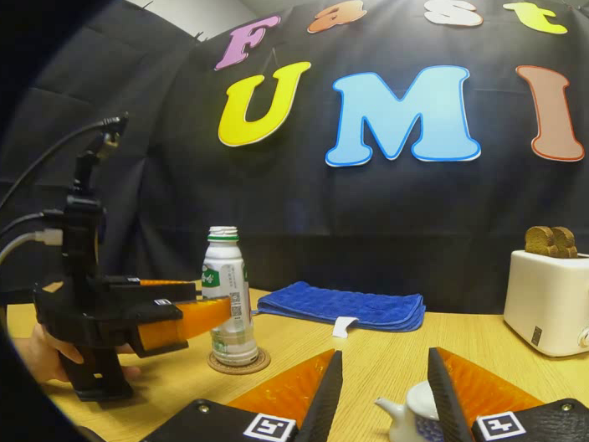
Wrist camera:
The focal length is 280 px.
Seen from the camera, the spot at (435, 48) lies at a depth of 52.8 centimeters.
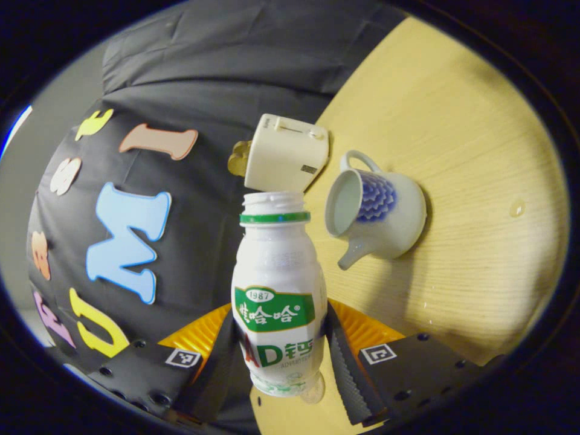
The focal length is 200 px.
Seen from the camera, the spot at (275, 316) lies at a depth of 8.8 centimeters.
